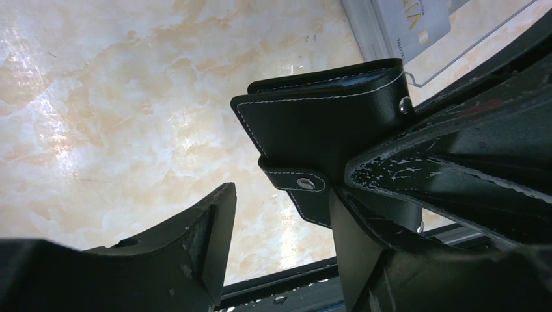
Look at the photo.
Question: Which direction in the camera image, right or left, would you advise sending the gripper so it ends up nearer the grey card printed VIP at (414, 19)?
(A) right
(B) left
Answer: A

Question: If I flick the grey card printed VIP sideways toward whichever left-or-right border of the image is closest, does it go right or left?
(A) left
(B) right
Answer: B

